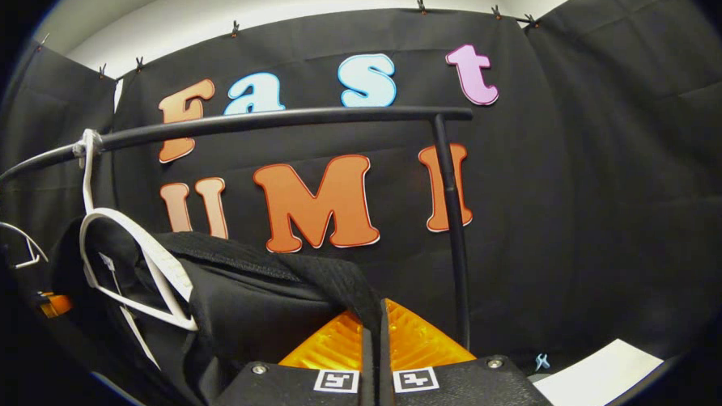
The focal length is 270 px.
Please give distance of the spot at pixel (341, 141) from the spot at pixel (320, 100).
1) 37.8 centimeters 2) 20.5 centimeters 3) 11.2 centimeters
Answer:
2)
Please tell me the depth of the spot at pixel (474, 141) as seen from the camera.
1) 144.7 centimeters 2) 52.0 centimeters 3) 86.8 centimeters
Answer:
3)
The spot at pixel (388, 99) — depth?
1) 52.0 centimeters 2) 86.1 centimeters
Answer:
2)
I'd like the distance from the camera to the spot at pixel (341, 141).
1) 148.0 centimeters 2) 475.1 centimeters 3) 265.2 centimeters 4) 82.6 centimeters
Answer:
4)
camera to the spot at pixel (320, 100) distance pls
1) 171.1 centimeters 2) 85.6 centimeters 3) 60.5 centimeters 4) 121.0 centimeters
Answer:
2)
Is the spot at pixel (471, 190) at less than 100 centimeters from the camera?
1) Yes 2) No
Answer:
1)
